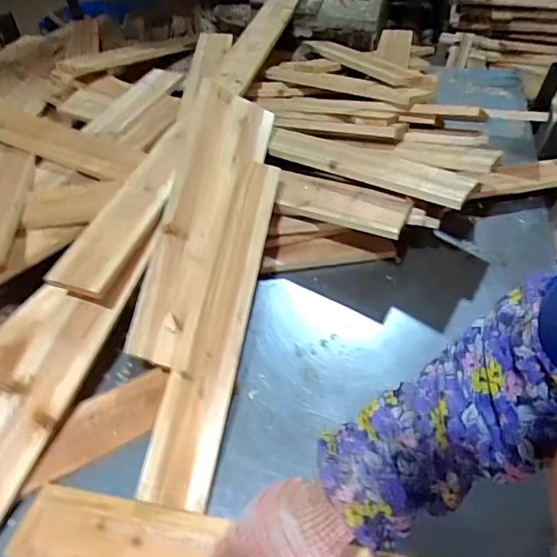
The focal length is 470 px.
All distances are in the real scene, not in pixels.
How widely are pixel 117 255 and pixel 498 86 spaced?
1.038 metres

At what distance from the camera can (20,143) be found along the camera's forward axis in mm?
855

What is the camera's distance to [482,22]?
2.002 metres

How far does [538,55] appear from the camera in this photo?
7.725 ft

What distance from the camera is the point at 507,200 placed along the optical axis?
84.6 cm

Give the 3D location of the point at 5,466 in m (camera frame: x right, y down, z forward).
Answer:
(-0.314, 0.215, 0.535)

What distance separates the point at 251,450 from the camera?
585 millimetres

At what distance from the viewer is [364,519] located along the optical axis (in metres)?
0.382

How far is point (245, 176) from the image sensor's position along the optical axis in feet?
2.402

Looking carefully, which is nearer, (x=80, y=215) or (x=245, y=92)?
(x=80, y=215)

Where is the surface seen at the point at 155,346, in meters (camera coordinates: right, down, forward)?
(-0.160, 0.088, 0.604)

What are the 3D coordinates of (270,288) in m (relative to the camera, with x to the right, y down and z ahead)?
(-0.012, 0.016, 0.753)

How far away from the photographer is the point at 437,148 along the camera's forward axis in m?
0.787

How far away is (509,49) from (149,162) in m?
2.110

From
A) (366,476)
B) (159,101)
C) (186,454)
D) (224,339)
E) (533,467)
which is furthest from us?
(159,101)

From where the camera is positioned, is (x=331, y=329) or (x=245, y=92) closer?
(x=331, y=329)

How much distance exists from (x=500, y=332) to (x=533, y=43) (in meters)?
2.571

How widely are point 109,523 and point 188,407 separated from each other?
5.78 inches

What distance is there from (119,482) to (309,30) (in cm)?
119.7

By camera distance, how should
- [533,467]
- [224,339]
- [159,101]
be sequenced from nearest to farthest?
1. [533,467]
2. [224,339]
3. [159,101]

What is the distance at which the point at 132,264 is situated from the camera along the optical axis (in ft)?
2.161

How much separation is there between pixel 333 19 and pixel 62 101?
28.44 inches

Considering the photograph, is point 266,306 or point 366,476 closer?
point 366,476
